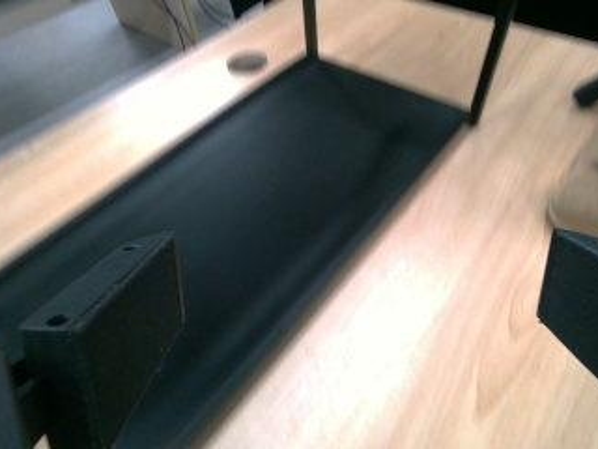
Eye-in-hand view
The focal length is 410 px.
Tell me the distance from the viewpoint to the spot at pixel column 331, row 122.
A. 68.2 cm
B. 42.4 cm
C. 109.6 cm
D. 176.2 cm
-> B. 42.4 cm
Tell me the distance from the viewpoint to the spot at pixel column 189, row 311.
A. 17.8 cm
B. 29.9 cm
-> B. 29.9 cm
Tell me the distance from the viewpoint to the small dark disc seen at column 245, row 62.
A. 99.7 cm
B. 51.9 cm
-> B. 51.9 cm
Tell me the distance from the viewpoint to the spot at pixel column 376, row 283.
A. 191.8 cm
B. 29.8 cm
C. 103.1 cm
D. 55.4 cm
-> B. 29.8 cm
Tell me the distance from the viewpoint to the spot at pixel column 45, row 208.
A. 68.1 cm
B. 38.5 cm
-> B. 38.5 cm
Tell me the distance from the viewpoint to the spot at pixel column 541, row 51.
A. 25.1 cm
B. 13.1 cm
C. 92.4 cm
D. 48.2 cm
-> D. 48.2 cm
